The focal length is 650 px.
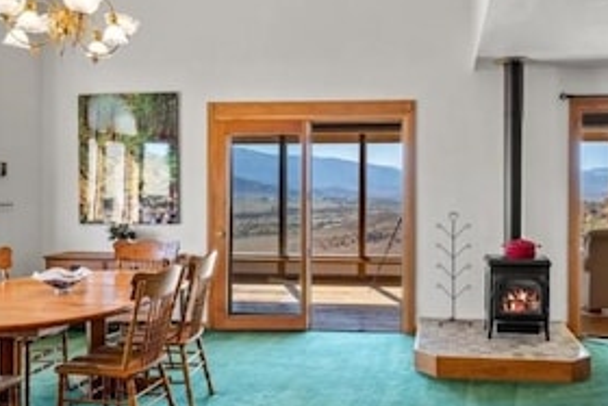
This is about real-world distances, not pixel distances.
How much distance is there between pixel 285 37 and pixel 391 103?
1158 mm

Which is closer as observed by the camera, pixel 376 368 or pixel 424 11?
pixel 376 368

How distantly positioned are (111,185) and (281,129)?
5.64 ft

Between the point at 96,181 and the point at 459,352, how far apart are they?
12.5 ft

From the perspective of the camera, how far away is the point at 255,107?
6061 mm

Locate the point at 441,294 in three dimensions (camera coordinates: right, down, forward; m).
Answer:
(1.26, 0.82, 5.77)

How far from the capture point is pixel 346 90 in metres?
5.90

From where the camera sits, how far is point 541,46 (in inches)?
189

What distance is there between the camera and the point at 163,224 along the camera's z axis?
630 centimetres

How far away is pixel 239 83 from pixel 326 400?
3177 millimetres

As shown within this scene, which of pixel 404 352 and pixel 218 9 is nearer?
pixel 404 352

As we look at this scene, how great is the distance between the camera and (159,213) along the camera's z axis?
6307mm

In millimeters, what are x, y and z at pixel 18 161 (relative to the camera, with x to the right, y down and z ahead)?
(-2554, -382, 6235)

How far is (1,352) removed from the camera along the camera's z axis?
338 cm

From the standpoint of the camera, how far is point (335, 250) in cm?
876

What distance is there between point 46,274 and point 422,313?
318 cm

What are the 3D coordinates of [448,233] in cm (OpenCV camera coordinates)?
(132, 27, 576)

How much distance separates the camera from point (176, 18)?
6.23m

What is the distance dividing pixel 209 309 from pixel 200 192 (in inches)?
43.0

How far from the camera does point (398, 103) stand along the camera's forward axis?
19.0ft

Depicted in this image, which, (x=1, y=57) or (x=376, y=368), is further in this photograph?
(x=1, y=57)
